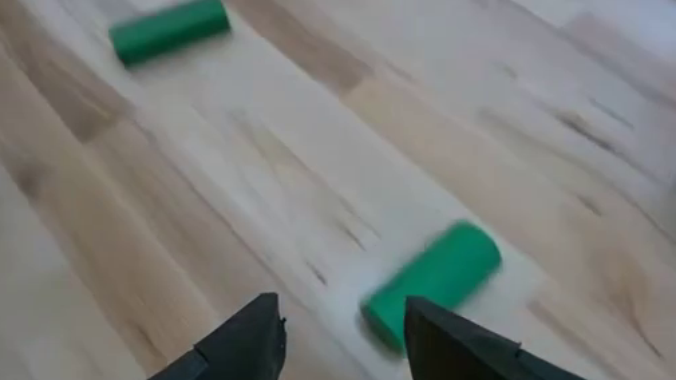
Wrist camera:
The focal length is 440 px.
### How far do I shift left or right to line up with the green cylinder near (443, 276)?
Right: 4.9 centimetres

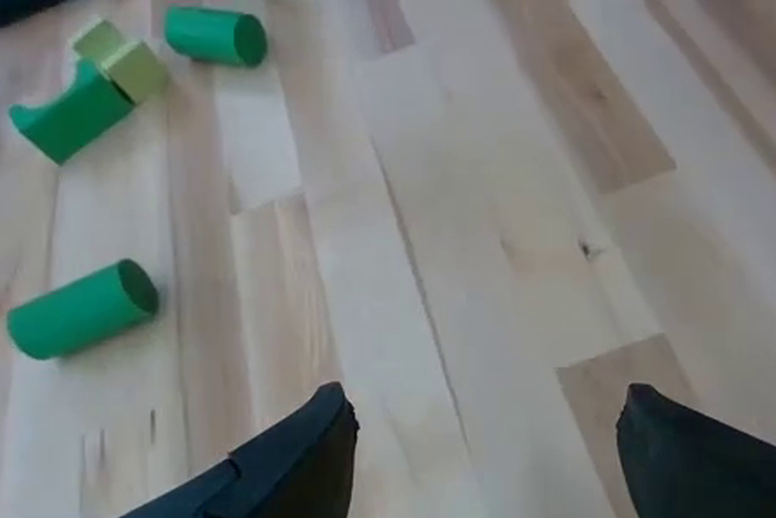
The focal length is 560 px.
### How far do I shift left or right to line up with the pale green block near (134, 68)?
Left: 20.3 centimetres

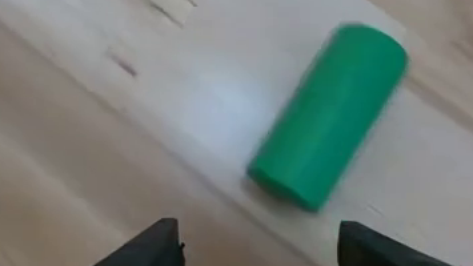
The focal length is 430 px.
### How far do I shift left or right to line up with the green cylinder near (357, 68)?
Right: 3.3 centimetres

